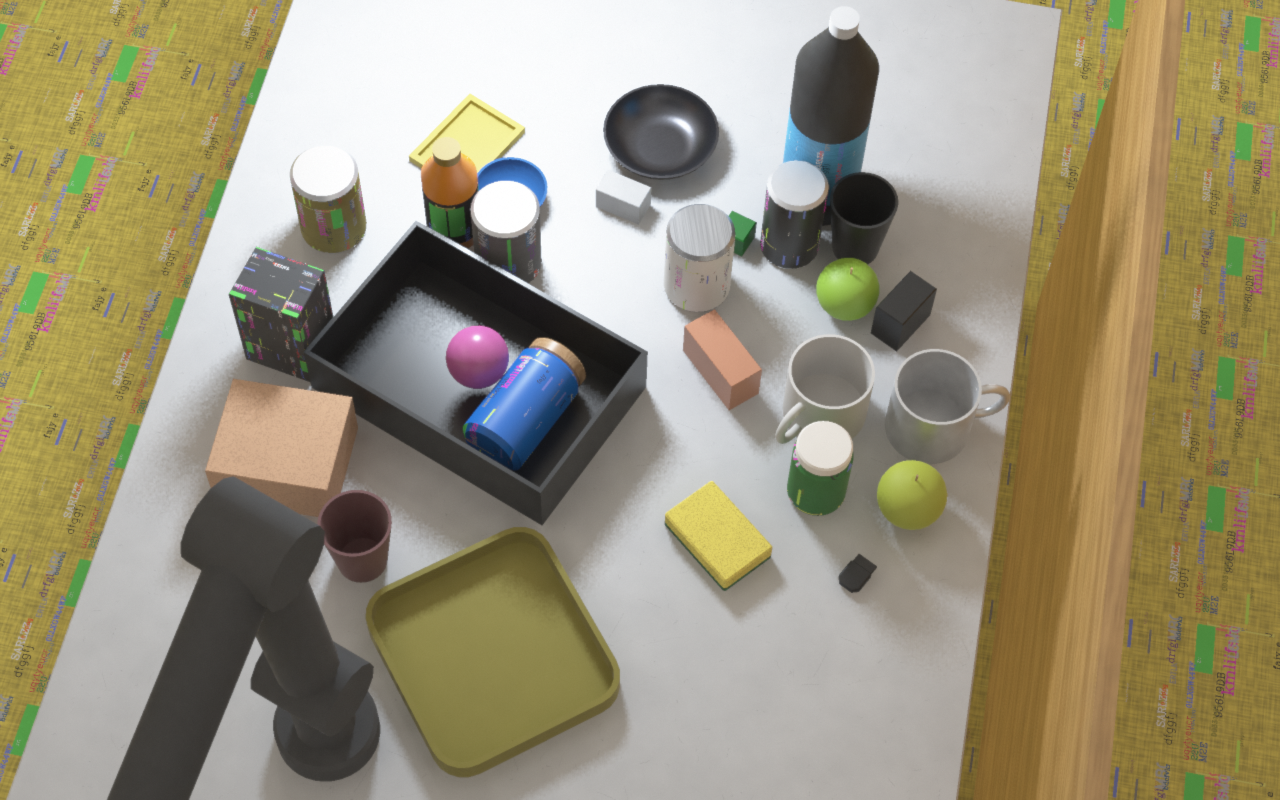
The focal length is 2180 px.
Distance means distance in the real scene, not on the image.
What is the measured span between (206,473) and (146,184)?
3.807 ft

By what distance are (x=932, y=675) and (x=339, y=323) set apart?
0.72 metres

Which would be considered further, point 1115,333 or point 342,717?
point 1115,333

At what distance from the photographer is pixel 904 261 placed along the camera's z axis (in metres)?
2.44

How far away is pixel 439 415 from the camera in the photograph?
2329 mm

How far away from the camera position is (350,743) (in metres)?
2.11

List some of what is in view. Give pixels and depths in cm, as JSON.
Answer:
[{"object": "bowl", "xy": [661, 131], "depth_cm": 251.8}, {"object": "can", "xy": [508, 228], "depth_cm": 232.1}]

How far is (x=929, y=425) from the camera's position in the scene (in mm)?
2243

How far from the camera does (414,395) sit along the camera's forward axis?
7.680 feet

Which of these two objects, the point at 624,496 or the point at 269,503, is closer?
the point at 269,503

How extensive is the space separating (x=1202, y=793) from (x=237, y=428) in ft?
4.50

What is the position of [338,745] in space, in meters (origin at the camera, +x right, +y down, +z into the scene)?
(-0.292, 0.335, 2.111)

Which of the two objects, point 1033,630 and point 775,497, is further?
point 1033,630

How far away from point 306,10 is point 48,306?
2.615 ft

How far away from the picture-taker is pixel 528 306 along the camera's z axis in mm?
2358

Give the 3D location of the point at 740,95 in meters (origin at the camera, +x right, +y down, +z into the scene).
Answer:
(0.118, -0.356, 2.551)

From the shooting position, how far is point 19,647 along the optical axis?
9.516ft

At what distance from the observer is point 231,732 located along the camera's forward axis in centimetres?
215.2
